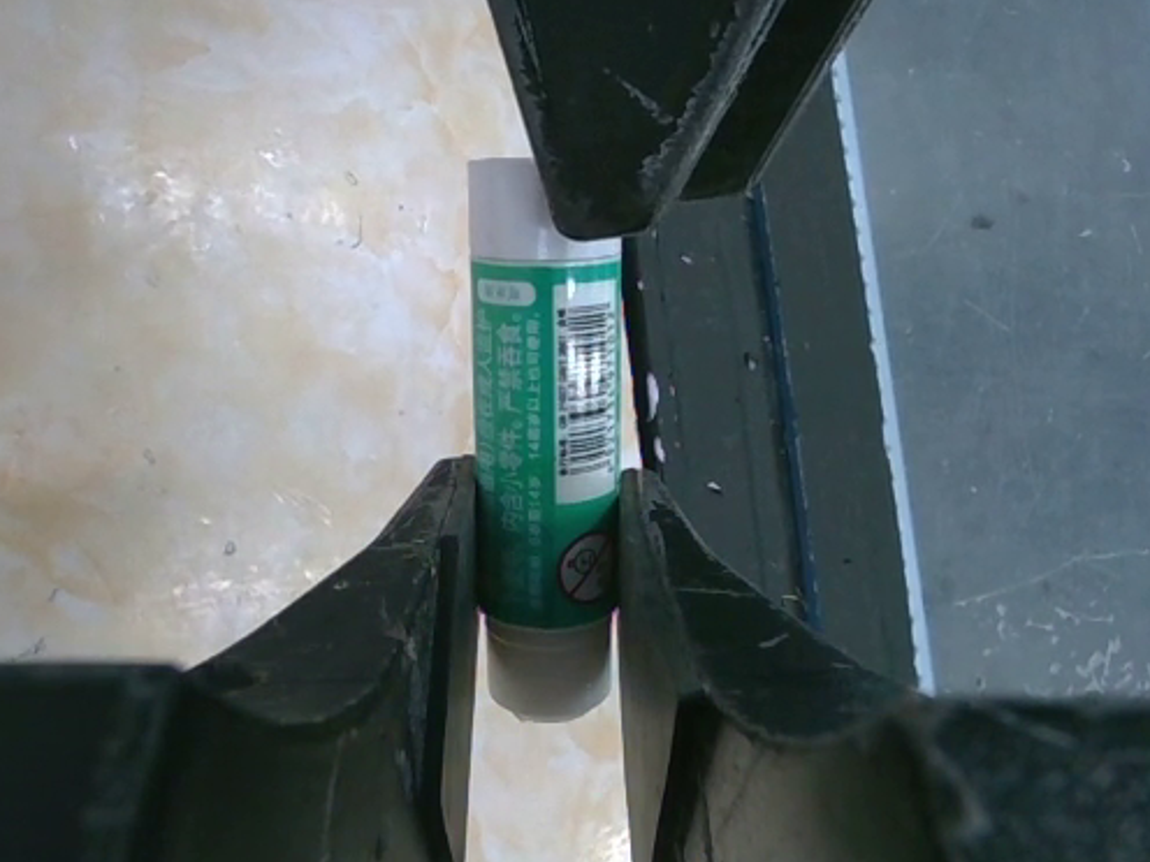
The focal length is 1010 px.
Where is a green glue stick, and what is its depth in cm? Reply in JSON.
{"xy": [546, 274], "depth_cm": 11.9}
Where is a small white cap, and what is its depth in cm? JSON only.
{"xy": [546, 661], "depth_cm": 13.1}
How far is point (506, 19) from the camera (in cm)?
10.6
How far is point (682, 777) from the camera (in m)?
0.07
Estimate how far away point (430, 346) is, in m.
0.28
